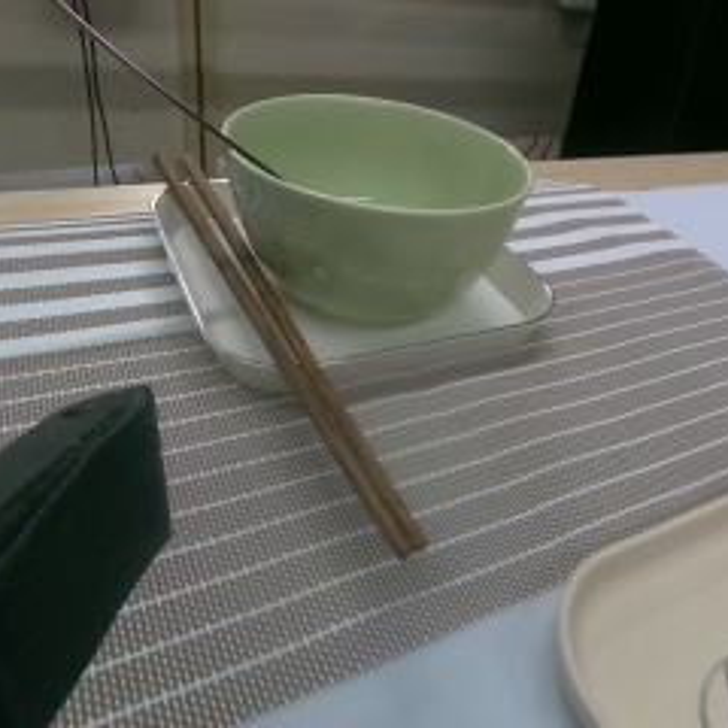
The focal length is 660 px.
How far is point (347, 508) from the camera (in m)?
0.20
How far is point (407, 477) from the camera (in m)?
0.22
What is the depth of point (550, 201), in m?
0.42
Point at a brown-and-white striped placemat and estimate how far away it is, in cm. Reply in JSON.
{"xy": [553, 441], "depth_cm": 24.2}
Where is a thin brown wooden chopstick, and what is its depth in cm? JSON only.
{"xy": [313, 389], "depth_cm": 22.0}
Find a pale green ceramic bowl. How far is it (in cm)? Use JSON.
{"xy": [380, 219], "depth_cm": 21.7}
